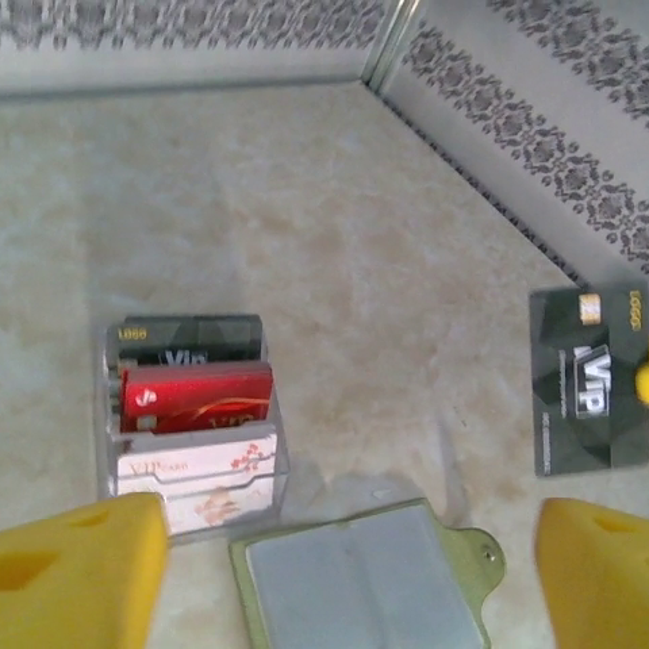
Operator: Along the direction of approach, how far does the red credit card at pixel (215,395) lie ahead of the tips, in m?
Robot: The red credit card at pixel (215,395) is 0.202 metres ahead.
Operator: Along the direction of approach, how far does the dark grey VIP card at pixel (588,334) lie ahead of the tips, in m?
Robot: The dark grey VIP card at pixel (588,334) is 0.136 metres ahead.
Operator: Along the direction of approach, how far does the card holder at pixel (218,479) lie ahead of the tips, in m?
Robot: The card holder at pixel (218,479) is 0.175 metres ahead.
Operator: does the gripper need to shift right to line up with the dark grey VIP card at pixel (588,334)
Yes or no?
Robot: Yes.
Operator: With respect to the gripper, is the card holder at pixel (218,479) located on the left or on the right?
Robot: Pretty sure it's left.
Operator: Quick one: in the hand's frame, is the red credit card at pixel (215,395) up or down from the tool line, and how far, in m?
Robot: The gripper's vertical error to the red credit card at pixel (215,395), expressed in its own frame, is 0.106 metres down.
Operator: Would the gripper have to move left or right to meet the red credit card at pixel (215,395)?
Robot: Left, as far as I can tell.
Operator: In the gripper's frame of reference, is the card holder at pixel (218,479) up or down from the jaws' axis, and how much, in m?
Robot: The TCP, moving up or down in the gripper's own frame to center on the card holder at pixel (218,479), needs to go 0.147 metres down.
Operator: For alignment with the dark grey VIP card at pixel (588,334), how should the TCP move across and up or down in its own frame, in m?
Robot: The sideways and vertical offset from the gripper's axis to the dark grey VIP card at pixel (588,334) is 0.103 metres right and 0.031 metres down.
